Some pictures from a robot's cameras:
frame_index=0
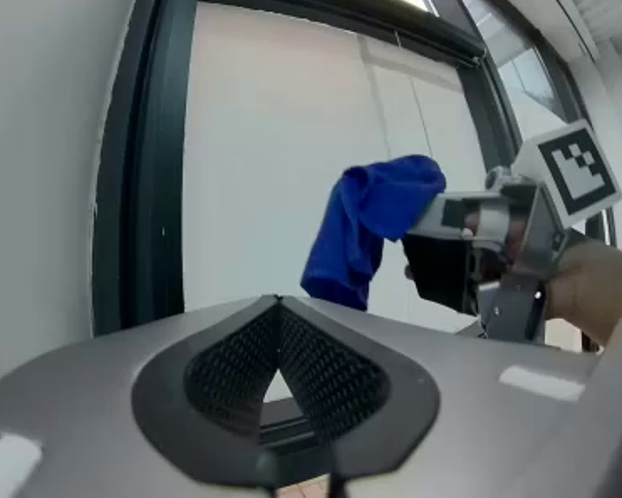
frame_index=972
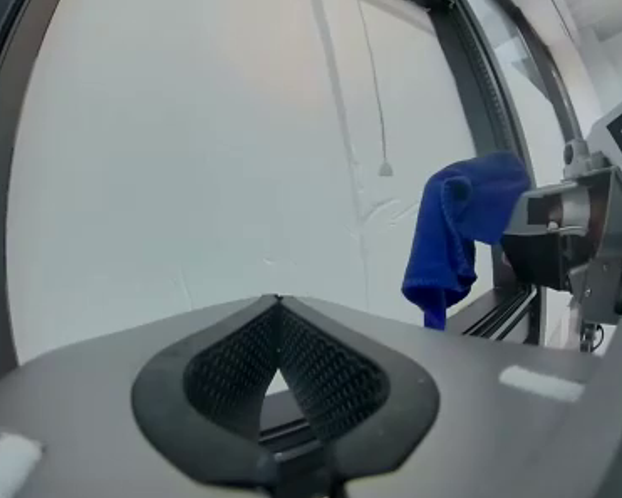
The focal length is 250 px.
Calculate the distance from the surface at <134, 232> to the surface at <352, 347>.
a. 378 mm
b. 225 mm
b.

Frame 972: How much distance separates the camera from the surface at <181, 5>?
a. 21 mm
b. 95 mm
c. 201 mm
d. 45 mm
c.

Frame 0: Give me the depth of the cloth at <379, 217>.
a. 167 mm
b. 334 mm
a.

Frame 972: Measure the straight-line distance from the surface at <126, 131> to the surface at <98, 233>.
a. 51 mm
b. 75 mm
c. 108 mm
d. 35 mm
c.

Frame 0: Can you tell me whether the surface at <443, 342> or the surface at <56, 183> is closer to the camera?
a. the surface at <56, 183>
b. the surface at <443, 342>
b.

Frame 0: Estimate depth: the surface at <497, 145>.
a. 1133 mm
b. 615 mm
b.

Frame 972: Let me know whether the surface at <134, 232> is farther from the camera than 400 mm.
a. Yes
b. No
b.

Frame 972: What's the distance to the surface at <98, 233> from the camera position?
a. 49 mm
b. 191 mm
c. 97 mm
b.

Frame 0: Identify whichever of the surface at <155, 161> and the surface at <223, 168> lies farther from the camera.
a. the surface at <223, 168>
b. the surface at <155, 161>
a.

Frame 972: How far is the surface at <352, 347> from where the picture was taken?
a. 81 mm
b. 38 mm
a.

